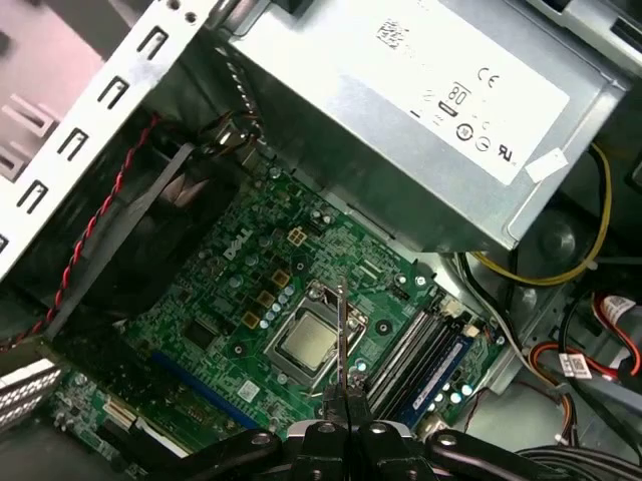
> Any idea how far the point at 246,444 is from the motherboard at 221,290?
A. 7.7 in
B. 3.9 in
A
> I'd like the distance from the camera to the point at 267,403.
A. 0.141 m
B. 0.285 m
B
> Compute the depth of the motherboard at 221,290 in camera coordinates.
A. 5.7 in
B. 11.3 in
B
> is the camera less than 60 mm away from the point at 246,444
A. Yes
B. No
B
